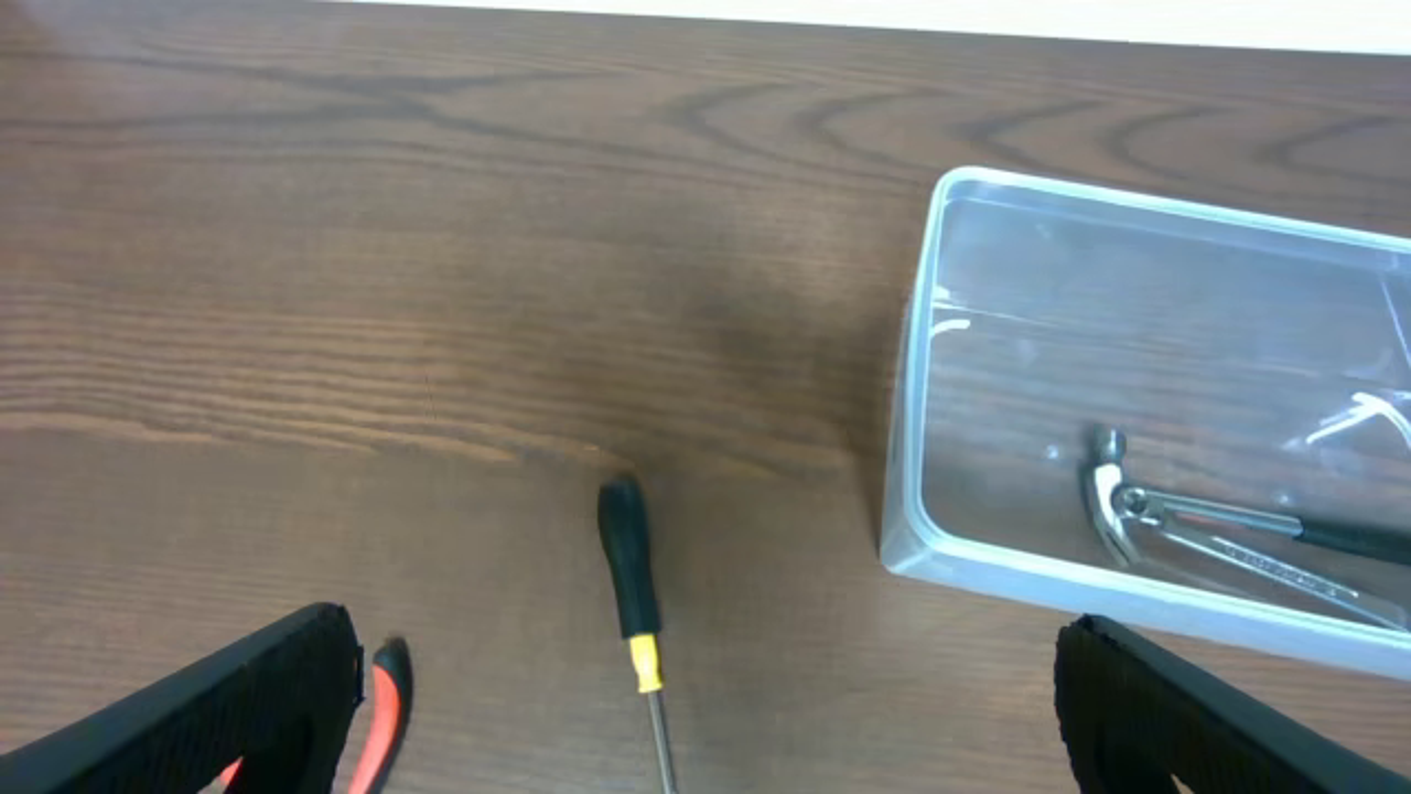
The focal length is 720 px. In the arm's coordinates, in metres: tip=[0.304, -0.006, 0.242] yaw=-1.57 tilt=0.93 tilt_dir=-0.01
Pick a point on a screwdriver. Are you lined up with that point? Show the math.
Screwdriver: pixel (620, 497)
Spot straight below the gripper: (692, 729)
Offset right in the picture ~ -0.038 m
Offset up in the picture ~ 0.104 m
Picture right, in the arm's axes = (cos(yaw), sin(yaw)) = (cos(-1.57), sin(-1.57)) = (0.001, -1.000)
Picture up, in the arm's axes = (-sin(yaw), cos(yaw)) = (1.000, 0.001)
Move = offset right * picture right + offset up * picture up = -0.038 * (0.001, -1.000) + 0.104 * (1.000, 0.001) = (0.104, 0.038) m
Goal = tip + move = (0.304, -0.006) + (0.104, 0.038) = (0.408, 0.032) m
Length of the move = sqrt(0.104**2 + 0.038**2) = 0.111 m
Lined up (within 0.02 m)? 0.111 >= 0.02, so no
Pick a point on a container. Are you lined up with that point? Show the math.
Container: pixel (1182, 323)
Spot straight below the gripper: (692, 729)
Offset right in the picture ~ 0.276 m
Offset up in the picture ~ 0.213 m
Picture right, in the arm's axes = (cos(yaw), sin(yaw)) = (cos(-1.57), sin(-1.57)) = (0.001, -1.000)
Picture up, in the arm's axes = (-sin(yaw), cos(yaw)) = (1.000, 0.001)
Move = offset right * picture right + offset up * picture up = 0.276 * (0.001, -1.000) + 0.213 * (1.000, 0.001) = (0.213, -0.276) m
Goal = tip + move = (0.304, -0.006) + (0.213, -0.276) = (0.517, -0.282) m
Length of the move = sqrt(0.213**2 + (-0.276)**2) = 0.349 m
Lined up (within 0.02 m)? 0.349 >= 0.02, so no
